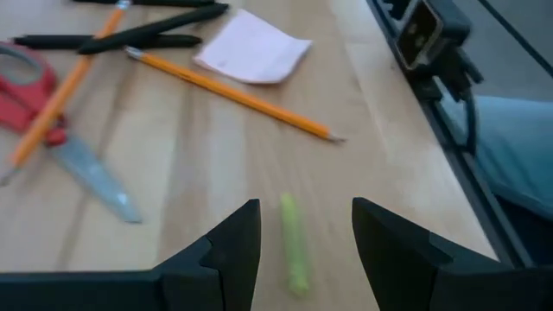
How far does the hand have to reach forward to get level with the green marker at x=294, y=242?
about 2.7 centimeters
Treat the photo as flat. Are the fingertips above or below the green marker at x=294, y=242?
above
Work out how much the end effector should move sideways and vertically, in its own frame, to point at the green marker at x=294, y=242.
left by 0.2 centimeters, down by 3.7 centimeters
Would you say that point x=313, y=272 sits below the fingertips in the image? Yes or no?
yes
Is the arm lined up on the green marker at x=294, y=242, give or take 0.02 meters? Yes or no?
no
